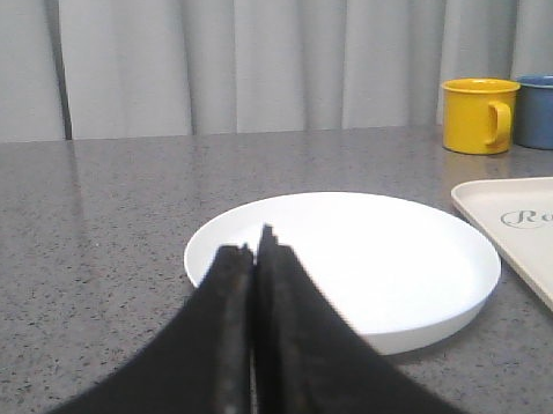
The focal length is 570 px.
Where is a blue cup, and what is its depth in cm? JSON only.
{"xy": [551, 101], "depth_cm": 57.5}
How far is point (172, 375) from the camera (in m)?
0.070
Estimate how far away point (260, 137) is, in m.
0.703
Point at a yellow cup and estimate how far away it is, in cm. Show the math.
Pixel: (479, 103)
Opposite edges: (443, 116), (511, 116)
Apparent span = 511 - 443 = 68 px
Actual span ≈ 7.2 cm
Distance from the camera = focal length * actual span / apparent span = 570 * 7.2 / 68 = 60.4 cm
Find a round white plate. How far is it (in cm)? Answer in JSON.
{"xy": [407, 273], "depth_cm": 35.4}
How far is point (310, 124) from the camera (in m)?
0.733
